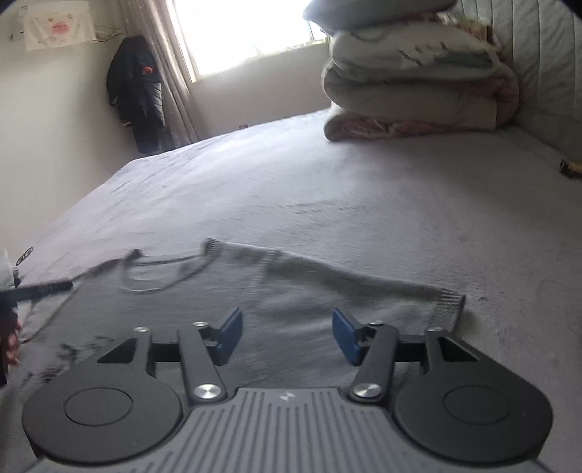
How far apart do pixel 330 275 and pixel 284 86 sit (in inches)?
88.86

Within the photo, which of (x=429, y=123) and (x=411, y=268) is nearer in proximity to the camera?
(x=411, y=268)

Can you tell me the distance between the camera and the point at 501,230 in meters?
0.222

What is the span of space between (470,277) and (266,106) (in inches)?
92.39

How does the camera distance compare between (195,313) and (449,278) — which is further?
(195,313)

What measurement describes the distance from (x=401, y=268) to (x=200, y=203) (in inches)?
16.69

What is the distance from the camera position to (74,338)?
0.257m

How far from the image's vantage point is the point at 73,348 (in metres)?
0.241

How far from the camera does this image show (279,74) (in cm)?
197.1

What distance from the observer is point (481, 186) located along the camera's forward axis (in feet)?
0.981

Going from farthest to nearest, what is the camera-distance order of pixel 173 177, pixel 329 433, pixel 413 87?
pixel 173 177 → pixel 413 87 → pixel 329 433

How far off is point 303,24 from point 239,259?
8.042 ft

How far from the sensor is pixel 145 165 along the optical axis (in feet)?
4.471

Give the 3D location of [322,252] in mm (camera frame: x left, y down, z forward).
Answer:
(-36, 6, 283)

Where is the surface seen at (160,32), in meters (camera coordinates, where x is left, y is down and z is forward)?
(1.167, -1.957, 1.682)

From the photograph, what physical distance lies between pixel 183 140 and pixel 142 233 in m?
2.115

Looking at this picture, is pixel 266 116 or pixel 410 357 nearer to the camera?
pixel 410 357

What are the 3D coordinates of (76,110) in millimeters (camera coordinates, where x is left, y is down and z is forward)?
(1768, -1136, 1523)

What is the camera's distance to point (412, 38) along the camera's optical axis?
398 millimetres

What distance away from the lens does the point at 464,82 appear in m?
0.441

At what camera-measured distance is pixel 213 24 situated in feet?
5.971

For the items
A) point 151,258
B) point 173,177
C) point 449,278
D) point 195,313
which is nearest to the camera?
point 449,278

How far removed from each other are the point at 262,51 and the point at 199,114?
2.767 ft
